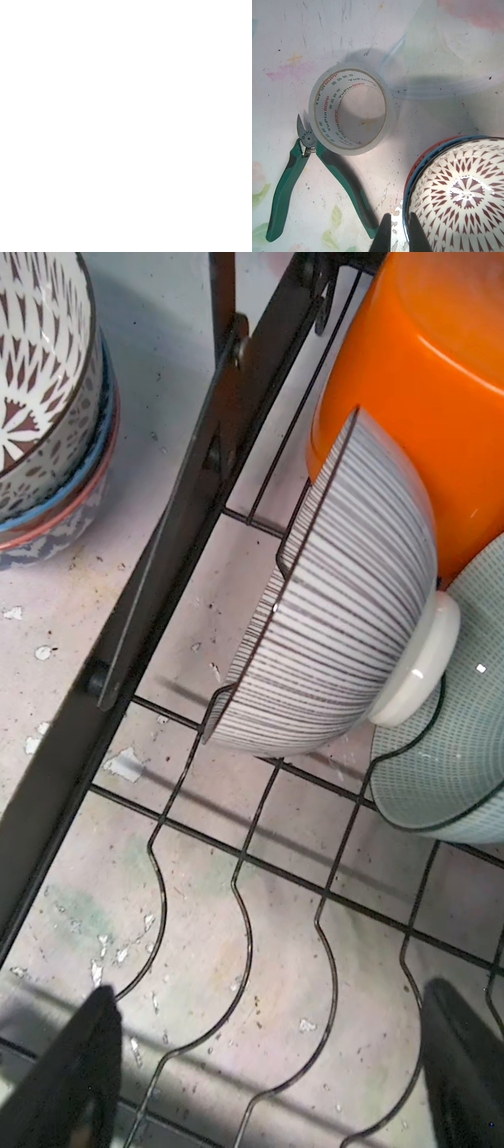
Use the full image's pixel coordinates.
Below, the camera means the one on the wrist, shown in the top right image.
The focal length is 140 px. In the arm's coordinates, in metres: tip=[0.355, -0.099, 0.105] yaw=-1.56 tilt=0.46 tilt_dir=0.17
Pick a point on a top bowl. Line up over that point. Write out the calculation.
Top bowl: at (492, 196)
Spot straight below the gripper: (402, 177)
Error right in the picture: about 0.089 m
Error up in the picture: about -0.003 m
Picture right, in the arm's axes = (cos(yaw), sin(yaw)) = (cos(-1.56), sin(-1.56)) = (0.011, -1.000)
Picture up, in the arm's axes = (-sin(yaw), cos(yaw)) = (1.000, 0.011)
Move = error right * picture right + error up * picture up = 0.089 * (0.011, -1.000) + (-0.003) * (1.000, 0.011) = (-0.002, -0.089) m
New position = tip + move = (0.355, -0.099) + (-0.002, -0.089) = (0.353, -0.188) m
Distance to move = sqrt((-0.002)^2 + (-0.089)^2) = 0.089 m
Already lined up (within 0.02 m)? 0.089 >= 0.02, so no
